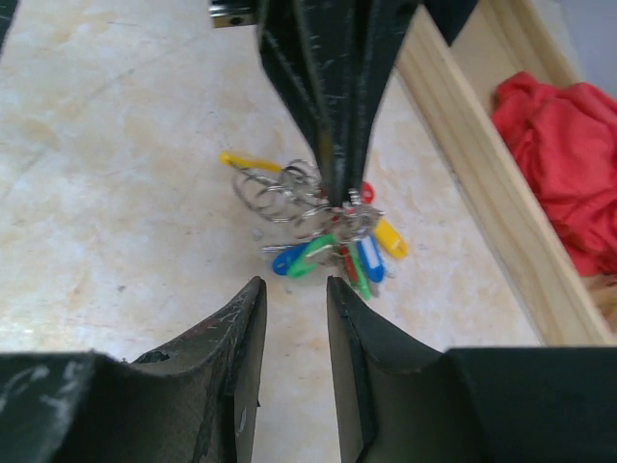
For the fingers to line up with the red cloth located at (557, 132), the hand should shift 232 mm right.
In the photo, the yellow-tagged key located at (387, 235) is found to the right of the gripper.
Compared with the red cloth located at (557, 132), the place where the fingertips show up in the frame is lower.
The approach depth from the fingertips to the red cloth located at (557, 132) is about 209 mm.
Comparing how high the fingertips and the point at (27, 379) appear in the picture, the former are higher.
